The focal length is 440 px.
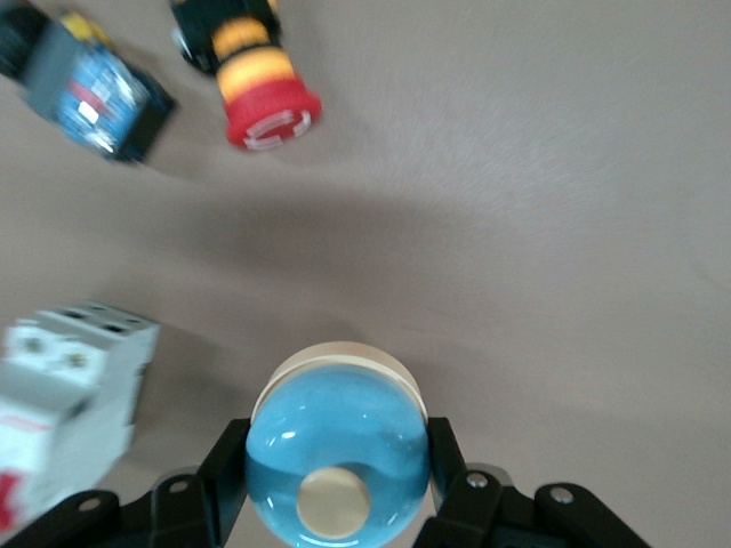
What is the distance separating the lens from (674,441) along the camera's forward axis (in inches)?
8.17

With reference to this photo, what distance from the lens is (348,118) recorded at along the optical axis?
18.7 centimetres

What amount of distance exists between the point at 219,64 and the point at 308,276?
0.301 ft

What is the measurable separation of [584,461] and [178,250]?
216 millimetres

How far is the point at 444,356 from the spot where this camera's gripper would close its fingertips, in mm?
66

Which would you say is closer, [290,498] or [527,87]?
[290,498]

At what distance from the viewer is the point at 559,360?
202 mm

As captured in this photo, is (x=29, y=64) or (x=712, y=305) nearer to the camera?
(x=29, y=64)

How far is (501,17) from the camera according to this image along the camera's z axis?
0.176 meters

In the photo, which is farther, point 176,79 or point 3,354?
point 3,354

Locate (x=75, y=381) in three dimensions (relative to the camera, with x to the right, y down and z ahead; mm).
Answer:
(-111, 40, 167)

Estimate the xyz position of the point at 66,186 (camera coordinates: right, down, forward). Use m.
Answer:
(-0.135, -0.040, 0.196)

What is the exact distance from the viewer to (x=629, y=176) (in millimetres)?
186

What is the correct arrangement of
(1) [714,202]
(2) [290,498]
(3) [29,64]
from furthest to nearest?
1. (1) [714,202]
2. (3) [29,64]
3. (2) [290,498]

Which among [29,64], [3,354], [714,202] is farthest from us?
[3,354]

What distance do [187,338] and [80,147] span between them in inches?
3.80

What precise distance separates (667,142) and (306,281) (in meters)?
0.164

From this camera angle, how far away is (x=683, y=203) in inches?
7.34

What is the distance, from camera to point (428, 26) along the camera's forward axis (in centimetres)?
17.8

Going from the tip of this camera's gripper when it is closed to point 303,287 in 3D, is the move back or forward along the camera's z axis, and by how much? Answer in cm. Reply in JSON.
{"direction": "forward", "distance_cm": 3.8}

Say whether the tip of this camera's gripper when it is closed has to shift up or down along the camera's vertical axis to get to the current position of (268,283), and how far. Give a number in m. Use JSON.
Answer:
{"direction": "up", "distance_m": 0.056}

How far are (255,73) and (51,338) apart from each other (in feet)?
0.409

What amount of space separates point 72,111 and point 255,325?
0.363 feet

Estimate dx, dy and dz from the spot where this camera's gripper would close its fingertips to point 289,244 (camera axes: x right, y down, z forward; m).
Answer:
(-0.024, -0.074, 0.034)

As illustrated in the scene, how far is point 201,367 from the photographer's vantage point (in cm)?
21.1

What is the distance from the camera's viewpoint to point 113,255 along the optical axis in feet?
0.661

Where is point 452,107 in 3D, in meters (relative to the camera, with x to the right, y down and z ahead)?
(0.035, -0.070, 0.184)
